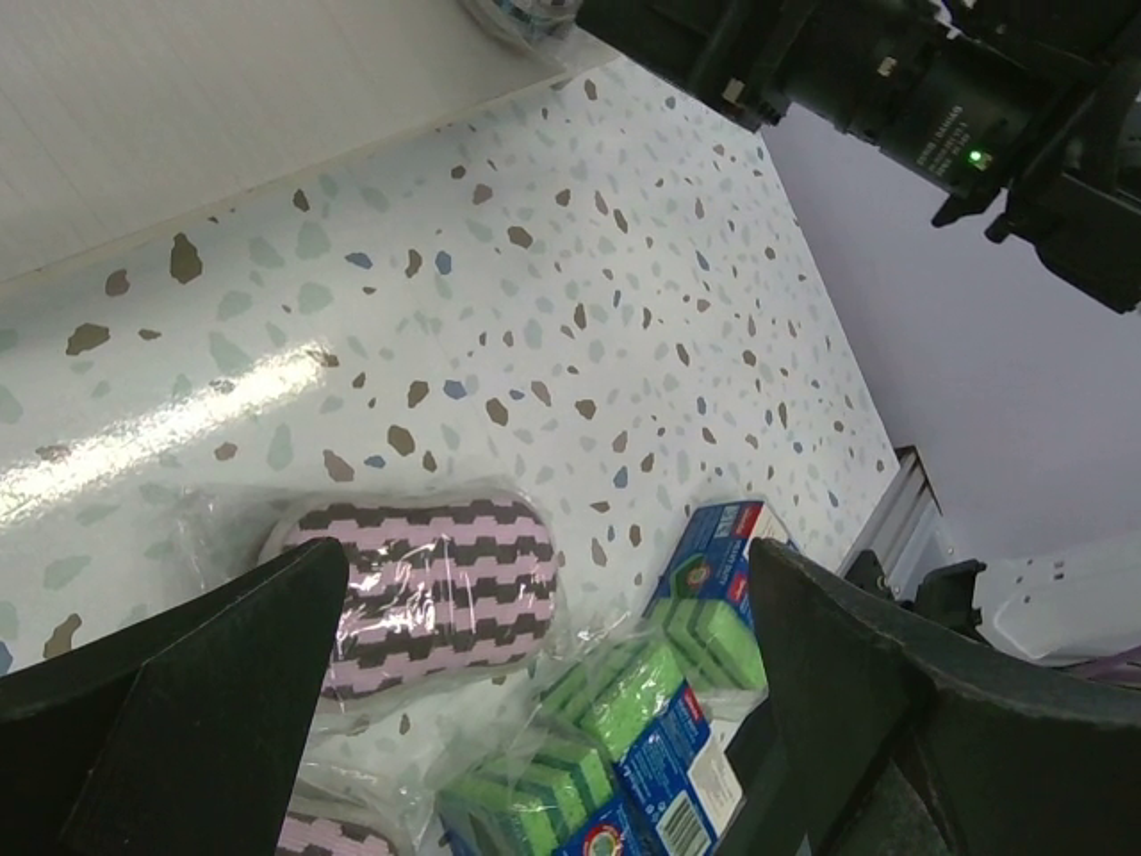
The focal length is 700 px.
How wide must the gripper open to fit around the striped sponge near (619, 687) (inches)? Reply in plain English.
The real-world width of the striped sponge near (619, 687) is close to 2.0 in.
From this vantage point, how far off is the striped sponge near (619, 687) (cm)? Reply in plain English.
The estimated depth of the striped sponge near (619, 687) from the camera is 38.3 cm.
